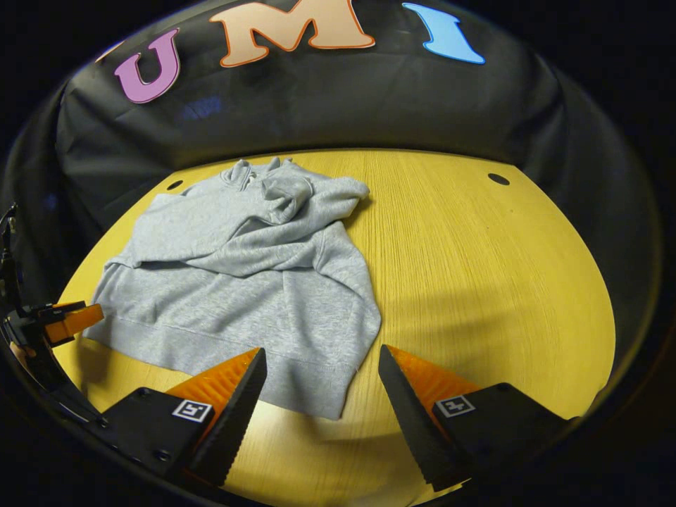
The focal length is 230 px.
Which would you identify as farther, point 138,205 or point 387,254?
point 138,205

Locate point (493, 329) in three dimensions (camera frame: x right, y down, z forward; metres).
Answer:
(0.159, 0.085, 0.177)

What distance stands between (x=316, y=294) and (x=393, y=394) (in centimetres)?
13.7

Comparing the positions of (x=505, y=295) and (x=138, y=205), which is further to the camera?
(x=138, y=205)

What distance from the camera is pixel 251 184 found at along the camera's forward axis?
0.411 m

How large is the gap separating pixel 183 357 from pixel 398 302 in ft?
0.752

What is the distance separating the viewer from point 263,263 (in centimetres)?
23.6

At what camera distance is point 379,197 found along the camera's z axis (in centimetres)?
35.9

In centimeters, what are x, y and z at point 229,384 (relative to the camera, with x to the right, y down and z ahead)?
(-5.3, 7.6, 8.7)

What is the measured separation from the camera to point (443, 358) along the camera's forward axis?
0.165m

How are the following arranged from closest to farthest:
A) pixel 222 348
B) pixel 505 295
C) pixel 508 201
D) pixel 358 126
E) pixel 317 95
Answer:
pixel 222 348, pixel 505 295, pixel 508 201, pixel 317 95, pixel 358 126

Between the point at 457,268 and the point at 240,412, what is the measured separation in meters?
0.256

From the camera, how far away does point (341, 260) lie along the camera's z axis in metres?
0.231

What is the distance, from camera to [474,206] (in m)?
0.328

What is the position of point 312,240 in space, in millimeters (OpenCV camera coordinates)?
(-28, -16, 242)

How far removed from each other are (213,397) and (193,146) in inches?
29.10

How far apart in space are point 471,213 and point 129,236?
690 mm

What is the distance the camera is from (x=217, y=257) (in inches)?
9.27

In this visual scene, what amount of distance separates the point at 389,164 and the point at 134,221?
0.660 meters

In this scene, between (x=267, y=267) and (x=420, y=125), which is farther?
(x=420, y=125)

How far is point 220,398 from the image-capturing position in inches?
2.85

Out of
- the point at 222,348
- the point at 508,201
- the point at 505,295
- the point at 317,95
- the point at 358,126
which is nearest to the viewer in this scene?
the point at 222,348

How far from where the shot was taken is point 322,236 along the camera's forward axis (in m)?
0.240
